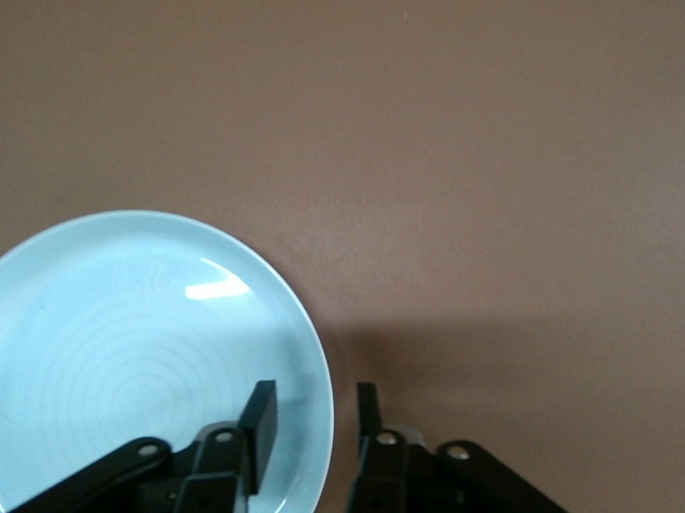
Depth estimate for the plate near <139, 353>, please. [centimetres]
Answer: About 20.0 centimetres.
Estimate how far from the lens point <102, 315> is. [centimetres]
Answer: I'd estimate 20.2 centimetres.
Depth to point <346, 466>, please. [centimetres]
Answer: Roughly 19.4 centimetres.
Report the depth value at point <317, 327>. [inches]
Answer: Roughly 7.9 inches.
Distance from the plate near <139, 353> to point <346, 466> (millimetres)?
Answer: Estimated: 113 millimetres.
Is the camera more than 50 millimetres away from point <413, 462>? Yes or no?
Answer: Yes
